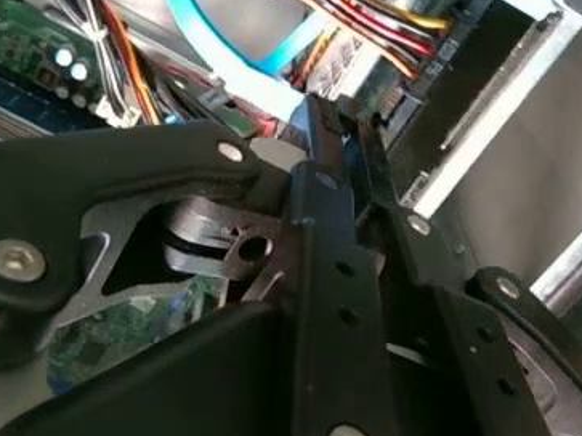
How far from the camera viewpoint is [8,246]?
73mm

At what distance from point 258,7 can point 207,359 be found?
0.267m

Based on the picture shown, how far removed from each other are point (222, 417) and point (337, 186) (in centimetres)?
5.8

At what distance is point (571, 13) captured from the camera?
6.26 inches

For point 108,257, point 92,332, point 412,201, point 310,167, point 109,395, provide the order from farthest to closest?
point 92,332
point 412,201
point 310,167
point 108,257
point 109,395

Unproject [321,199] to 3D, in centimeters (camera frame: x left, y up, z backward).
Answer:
(-0.5, 0.3, -11.0)

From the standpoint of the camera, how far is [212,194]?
0.352 feet

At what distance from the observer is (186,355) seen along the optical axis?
7.6 centimetres

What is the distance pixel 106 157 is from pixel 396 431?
5.6cm

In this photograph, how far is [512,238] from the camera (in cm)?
25.5

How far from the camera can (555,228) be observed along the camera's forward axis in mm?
230

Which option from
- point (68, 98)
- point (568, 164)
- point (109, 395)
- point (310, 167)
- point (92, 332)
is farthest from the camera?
point (92, 332)

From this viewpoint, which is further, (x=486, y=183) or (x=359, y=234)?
(x=486, y=183)

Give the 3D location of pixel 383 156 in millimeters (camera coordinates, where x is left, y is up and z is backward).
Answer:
(-22, 14, -146)

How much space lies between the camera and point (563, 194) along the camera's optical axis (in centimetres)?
23.5

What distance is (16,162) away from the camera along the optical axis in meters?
0.085

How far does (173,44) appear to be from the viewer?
322 millimetres

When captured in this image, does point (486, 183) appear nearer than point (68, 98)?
Yes

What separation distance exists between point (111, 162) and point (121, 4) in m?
0.248

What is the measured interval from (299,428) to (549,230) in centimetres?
19.4

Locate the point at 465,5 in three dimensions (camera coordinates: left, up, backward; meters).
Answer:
(-0.045, 0.055, -0.161)

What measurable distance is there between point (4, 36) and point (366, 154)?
24.0 centimetres

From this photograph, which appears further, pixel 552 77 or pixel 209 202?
pixel 552 77
